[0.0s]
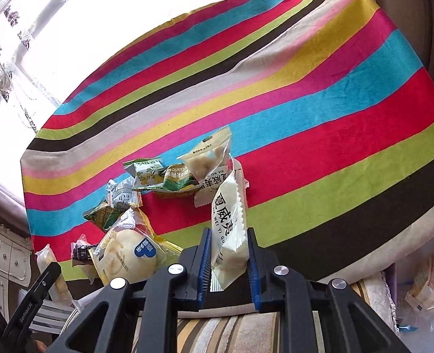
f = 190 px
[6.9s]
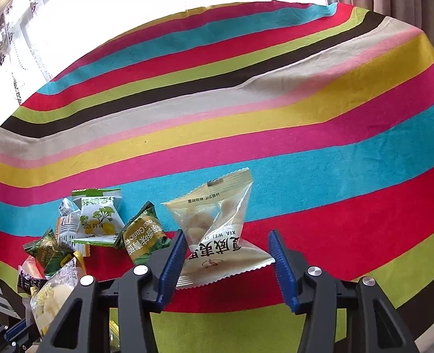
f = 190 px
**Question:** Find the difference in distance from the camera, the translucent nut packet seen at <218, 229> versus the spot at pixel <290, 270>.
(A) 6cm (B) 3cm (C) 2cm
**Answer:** B

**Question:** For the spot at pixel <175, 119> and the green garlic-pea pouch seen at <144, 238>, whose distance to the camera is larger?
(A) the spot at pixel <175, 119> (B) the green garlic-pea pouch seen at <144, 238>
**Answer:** A

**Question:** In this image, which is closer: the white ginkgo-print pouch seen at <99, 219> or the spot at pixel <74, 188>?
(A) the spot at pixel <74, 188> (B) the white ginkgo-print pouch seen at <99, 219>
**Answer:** B

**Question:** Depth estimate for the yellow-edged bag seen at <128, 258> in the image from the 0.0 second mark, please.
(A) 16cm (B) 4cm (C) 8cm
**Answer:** A

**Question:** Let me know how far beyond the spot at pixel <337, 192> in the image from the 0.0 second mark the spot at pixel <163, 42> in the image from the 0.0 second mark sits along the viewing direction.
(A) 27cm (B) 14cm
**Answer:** A

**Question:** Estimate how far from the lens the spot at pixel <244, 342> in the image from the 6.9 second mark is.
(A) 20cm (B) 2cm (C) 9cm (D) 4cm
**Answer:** C

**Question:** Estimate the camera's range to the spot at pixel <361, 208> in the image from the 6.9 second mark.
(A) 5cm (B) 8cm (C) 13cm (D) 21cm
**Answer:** C

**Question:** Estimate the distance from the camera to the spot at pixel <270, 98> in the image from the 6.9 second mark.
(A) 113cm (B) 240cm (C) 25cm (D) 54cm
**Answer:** C

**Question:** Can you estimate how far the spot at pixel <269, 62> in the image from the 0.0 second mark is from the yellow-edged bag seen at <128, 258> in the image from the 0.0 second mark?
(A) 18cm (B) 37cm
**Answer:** B

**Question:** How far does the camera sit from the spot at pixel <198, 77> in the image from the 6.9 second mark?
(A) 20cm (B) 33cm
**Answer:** B

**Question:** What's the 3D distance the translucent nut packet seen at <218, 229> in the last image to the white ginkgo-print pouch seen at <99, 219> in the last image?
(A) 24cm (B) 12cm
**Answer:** B

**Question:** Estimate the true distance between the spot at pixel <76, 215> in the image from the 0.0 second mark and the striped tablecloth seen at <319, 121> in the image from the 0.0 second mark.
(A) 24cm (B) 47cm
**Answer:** B

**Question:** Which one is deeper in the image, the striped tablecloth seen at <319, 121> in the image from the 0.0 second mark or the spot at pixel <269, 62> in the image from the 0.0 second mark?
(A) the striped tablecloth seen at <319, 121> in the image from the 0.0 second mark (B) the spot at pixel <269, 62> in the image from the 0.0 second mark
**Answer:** B

